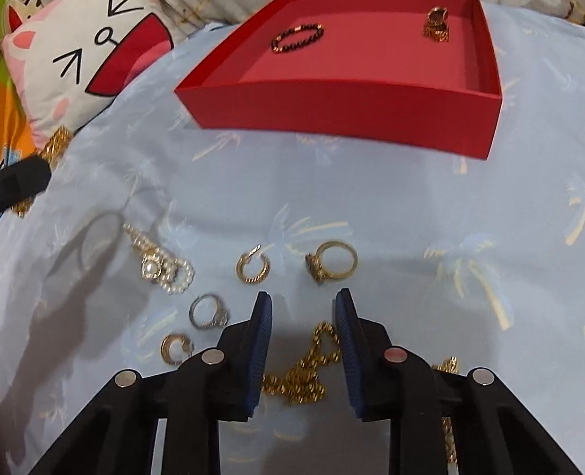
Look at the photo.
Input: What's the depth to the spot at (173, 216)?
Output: ~0.191 meters.
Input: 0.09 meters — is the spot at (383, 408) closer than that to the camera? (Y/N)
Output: Y.
